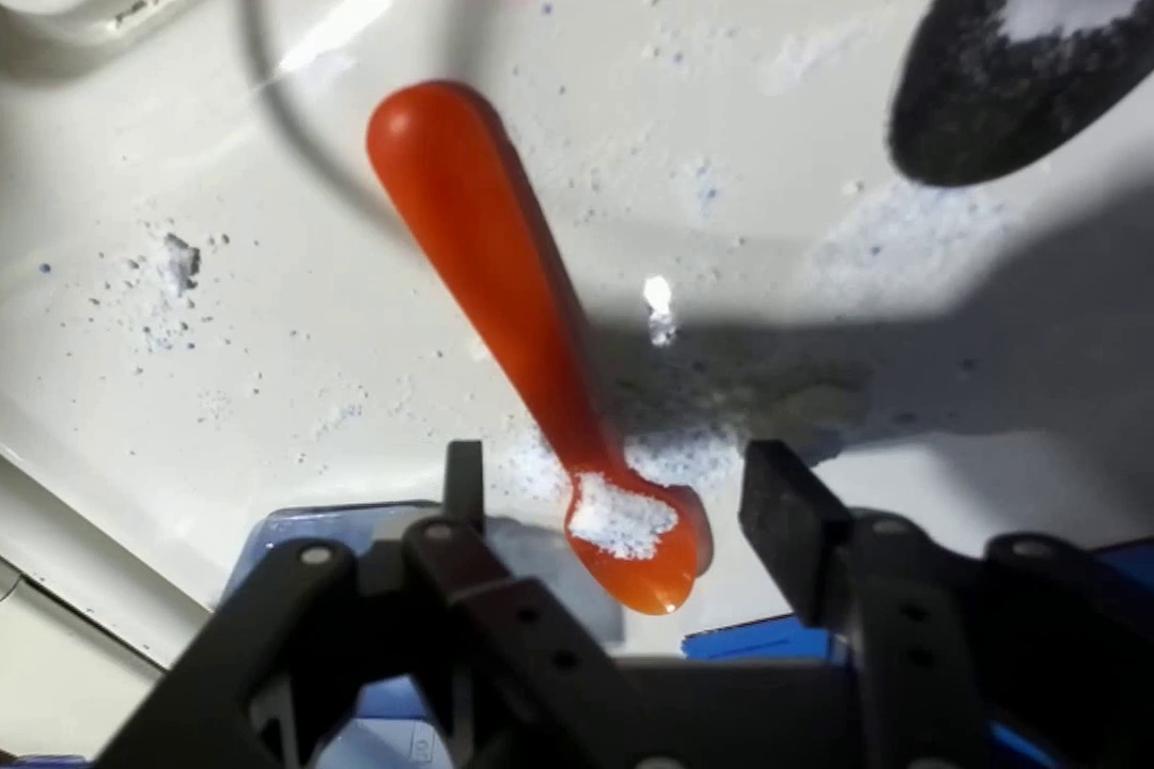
Query: For my lab report, what is the width of the powder near <624, 519>? Tell me briefly.
Result: Best guess: 25 millimeters.
Query: distance camera the powder near <624, 519>
Answer in a sentence.
Result: The camera is 214 millimeters from the powder near <624, 519>.
Query: depth from camera for the orange spoon
Tell me briefly.
Result: Maybe 144 millimeters.
